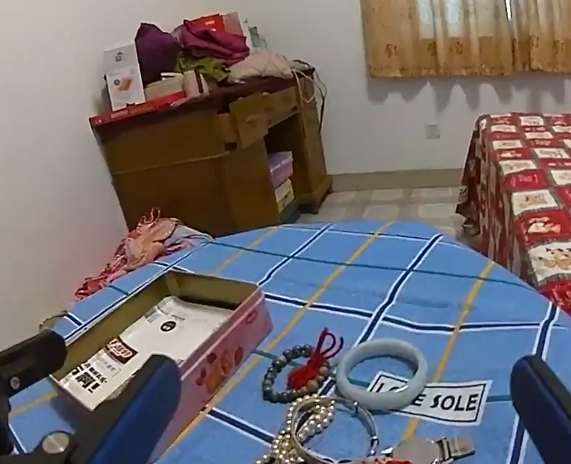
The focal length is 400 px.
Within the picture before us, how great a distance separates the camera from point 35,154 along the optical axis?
46.77 inches

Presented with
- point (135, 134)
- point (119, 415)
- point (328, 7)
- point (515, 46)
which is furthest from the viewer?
point (328, 7)

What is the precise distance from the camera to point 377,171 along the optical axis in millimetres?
2381

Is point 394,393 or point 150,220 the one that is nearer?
point 394,393

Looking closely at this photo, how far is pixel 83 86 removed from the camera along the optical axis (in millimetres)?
1375

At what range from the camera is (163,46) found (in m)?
1.424

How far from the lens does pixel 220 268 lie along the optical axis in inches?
20.44

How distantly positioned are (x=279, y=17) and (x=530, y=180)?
198.8 cm

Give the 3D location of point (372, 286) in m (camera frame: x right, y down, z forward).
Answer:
(0.089, 0.057, 0.402)

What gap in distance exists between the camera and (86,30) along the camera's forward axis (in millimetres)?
1335

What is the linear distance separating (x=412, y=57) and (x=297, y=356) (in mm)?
2039

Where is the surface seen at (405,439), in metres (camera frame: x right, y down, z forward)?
(0.077, 0.141, 0.233)

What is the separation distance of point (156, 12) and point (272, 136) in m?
0.920

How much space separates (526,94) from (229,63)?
5.265 ft

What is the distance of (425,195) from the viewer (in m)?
2.192

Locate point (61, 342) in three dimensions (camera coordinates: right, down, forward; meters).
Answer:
(-0.103, 0.048, 0.155)

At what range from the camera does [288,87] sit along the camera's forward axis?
74.84 inches

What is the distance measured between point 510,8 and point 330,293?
2.056m

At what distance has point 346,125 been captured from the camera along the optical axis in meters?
2.315

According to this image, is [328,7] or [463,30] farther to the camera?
[328,7]

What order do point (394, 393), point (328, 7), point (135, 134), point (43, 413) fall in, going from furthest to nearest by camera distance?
1. point (328, 7)
2. point (135, 134)
3. point (43, 413)
4. point (394, 393)

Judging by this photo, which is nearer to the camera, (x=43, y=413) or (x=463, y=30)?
(x=43, y=413)

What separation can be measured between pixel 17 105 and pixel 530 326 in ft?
4.895
